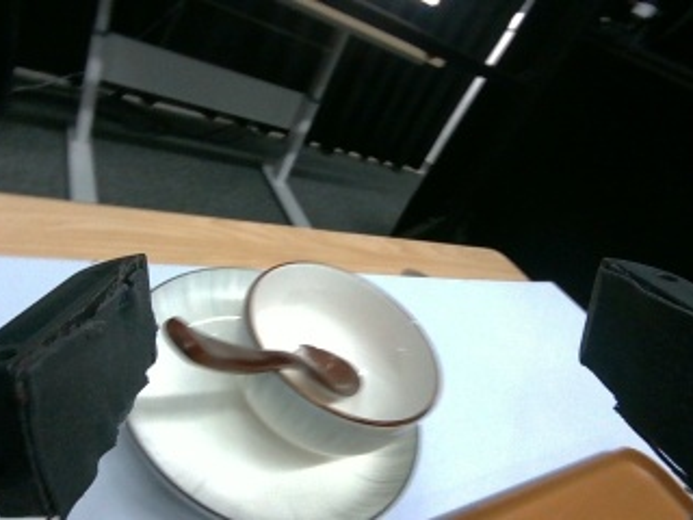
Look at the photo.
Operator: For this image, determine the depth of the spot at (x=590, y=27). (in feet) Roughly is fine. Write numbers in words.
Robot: Four feet
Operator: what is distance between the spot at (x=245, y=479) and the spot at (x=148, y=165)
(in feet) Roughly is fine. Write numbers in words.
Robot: Five feet
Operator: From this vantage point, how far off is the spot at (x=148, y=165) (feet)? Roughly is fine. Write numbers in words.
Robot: Five feet
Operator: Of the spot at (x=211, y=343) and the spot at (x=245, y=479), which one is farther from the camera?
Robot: The spot at (x=245, y=479)
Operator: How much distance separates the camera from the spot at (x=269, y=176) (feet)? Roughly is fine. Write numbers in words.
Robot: Six feet
